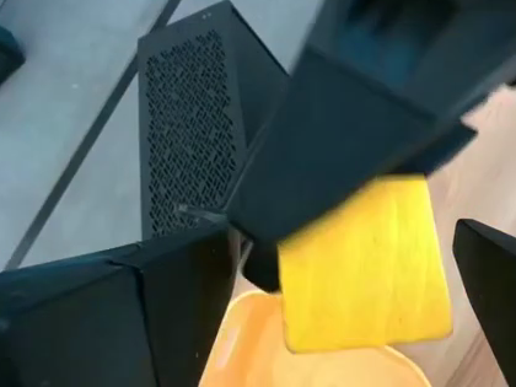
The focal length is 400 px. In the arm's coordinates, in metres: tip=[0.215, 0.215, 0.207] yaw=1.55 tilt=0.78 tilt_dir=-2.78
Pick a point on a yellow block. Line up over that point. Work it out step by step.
Yellow block: pixel (364, 288)
Spot straight below the gripper: (346, 239)
Gap right in the image ≈ 0.007 m
Gap up in the image ≈ -0.014 m
Image right, in the arm's axes = (cos(yaw), sin(yaw)) = (cos(1.55), sin(1.55)) = (0.021, 1.000)
Image up, in the arm's axes = (-sin(yaw), cos(yaw)) = (-1.000, 0.021)
Move = gap right × image right + gap up × image up = 0.007 × (0.021, 1.000) + (-0.014) × (-1.000, 0.021) = (0.014, 0.007) m
Target = tip + move = (0.215, 0.215) + (0.014, 0.007) = (0.229, 0.222) m
Distance to move = √(0.014² + 0.007²) = 0.016 m
Lined up before moving (within 0.02 m)? 0.016 < 0.02, so yes
